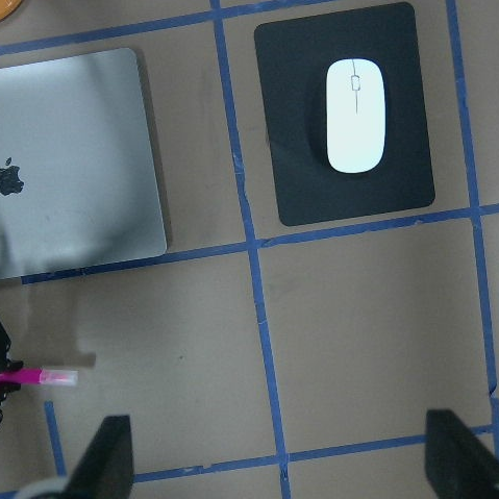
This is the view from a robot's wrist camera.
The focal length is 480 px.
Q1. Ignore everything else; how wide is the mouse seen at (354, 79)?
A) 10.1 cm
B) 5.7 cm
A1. B

